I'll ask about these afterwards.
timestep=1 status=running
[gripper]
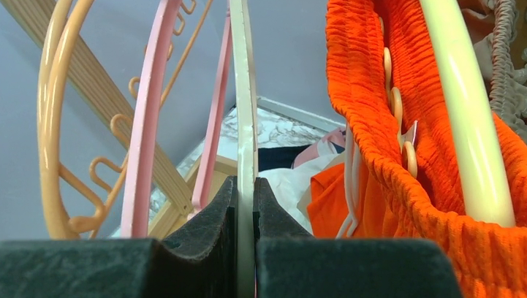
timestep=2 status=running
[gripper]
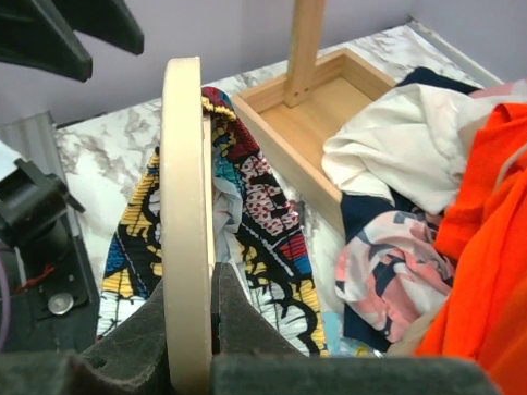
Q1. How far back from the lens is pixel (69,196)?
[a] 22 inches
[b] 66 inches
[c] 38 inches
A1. [a]

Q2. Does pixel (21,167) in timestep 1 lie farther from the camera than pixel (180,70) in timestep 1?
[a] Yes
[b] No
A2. [b]

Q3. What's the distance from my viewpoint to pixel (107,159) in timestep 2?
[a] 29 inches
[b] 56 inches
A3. [a]

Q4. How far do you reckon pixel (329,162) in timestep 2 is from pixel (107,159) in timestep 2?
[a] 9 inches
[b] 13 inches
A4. [b]

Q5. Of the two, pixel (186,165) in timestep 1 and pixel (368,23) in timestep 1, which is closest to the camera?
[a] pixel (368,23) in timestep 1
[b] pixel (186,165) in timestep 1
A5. [a]

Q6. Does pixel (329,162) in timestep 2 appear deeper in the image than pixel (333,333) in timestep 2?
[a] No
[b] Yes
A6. [b]

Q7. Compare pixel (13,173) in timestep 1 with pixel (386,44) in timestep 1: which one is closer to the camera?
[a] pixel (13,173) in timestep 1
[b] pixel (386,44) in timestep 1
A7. [b]

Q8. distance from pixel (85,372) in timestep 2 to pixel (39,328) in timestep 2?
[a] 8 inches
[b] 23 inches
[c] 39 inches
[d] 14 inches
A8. [b]

